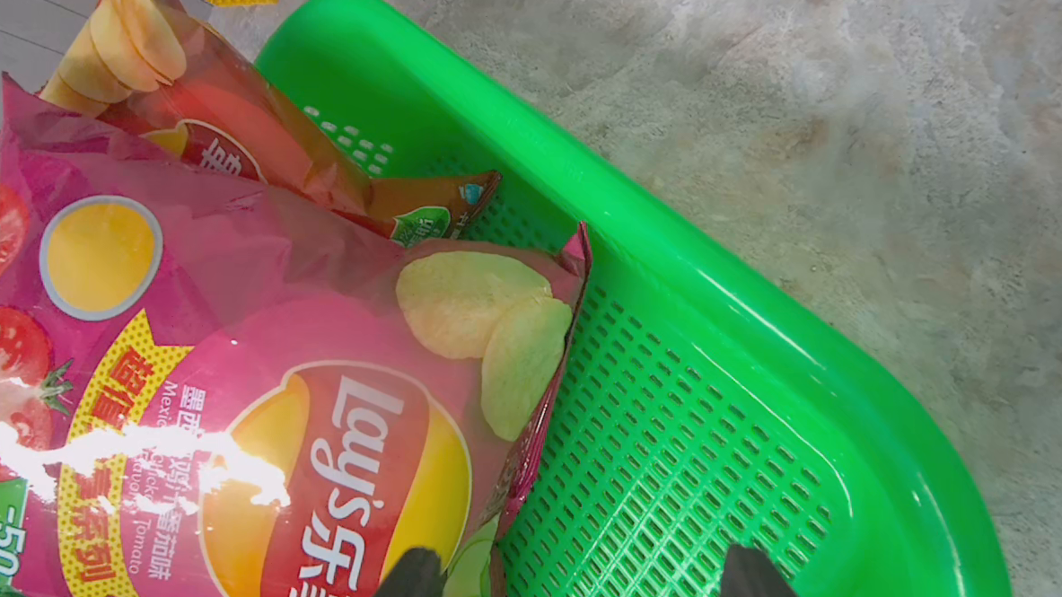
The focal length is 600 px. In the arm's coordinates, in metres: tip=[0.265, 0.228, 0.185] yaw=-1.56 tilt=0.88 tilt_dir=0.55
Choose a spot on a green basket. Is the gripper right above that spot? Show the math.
Green basket: at (734, 427)
Going straight down, the gripper lands at: (811, 475)
Offset right in the image ~ -0.029 m
Offset up in the image ~ 0.016 m
Image right, in the arm's axes = (cos(yaw), sin(yaw)) = (cos(-1.56), sin(-1.56)) = (0.011, -1.000)
Image up, in the arm's axes = (-sin(yaw), cos(yaw)) = (1.000, 0.011)
Move = offset right * image right + offset up * image up = -0.029 * (0.011, -1.000) + 0.016 * (1.000, 0.011) = (0.016, 0.029) m
Target = tip + move = (0.265, 0.228) + (0.016, 0.029) = (0.281, 0.257) m
Length of the move = sqrt(0.016**2 + 0.029**2) = 0.033 m
Lined up (within 0.02 m)? 0.033 >= 0.02, so no
